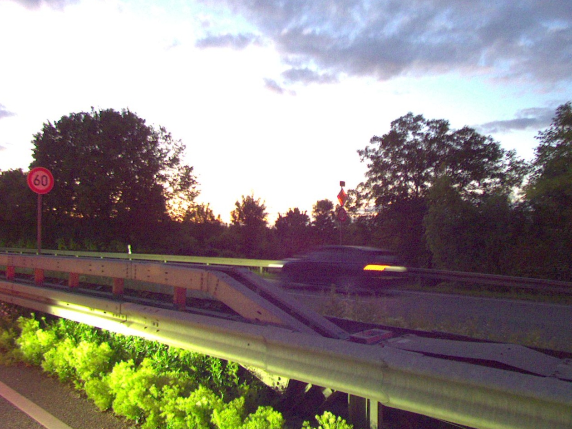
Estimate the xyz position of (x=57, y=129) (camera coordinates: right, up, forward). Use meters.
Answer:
(-19.07, 6.91, 38.06)

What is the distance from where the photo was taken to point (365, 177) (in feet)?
115

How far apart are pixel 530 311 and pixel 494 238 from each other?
7.30m

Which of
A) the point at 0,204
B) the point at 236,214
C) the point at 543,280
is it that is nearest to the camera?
the point at 543,280

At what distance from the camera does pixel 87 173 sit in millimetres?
34402

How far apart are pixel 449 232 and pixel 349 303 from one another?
921 centimetres

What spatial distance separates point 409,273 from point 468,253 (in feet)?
23.6

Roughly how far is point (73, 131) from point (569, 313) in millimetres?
37194

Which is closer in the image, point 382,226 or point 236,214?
point 382,226

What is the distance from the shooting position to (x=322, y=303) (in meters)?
11.4

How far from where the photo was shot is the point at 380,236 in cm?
3647

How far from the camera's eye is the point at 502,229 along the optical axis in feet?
58.9

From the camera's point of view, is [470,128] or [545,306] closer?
[545,306]

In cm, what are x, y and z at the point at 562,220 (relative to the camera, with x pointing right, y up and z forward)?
(1021, -23, 1666)

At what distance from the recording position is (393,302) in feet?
39.0

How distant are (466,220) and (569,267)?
4670 millimetres

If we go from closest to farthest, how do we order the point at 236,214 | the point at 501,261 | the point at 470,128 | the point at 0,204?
1. the point at 501,261
2. the point at 470,128
3. the point at 236,214
4. the point at 0,204

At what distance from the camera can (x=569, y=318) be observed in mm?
9644

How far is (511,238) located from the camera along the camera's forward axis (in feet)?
56.5

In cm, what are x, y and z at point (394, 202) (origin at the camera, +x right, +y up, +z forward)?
(784, 81, 3280)

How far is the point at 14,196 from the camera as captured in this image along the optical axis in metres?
45.8

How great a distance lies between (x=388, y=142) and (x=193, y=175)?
16332 mm
